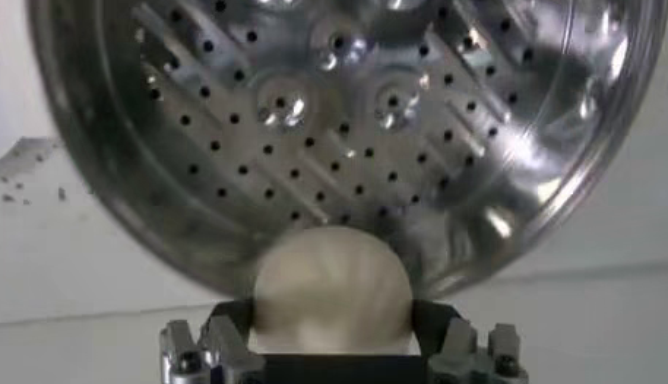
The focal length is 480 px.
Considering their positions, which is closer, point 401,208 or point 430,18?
point 430,18

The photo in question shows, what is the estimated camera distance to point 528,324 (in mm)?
503

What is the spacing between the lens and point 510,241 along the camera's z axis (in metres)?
0.28

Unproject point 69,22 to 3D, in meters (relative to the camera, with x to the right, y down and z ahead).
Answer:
(-0.134, -0.086, 0.234)

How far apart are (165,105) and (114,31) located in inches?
2.02

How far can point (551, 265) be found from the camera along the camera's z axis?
569 mm

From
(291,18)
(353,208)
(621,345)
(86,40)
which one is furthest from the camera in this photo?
(621,345)

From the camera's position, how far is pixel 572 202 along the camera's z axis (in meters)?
0.27

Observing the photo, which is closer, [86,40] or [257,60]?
[86,40]

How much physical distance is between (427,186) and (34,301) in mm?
461

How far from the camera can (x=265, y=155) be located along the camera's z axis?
317 millimetres

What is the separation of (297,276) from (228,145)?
0.12 meters

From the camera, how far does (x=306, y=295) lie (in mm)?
225

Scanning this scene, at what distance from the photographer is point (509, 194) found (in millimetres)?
307

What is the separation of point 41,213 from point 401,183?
1.241 feet

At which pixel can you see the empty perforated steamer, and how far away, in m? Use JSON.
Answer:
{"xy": [348, 86], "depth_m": 0.303}

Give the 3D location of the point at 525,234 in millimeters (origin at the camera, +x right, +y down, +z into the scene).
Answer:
(111, 25, 283)

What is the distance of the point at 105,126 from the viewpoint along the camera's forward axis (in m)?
0.26
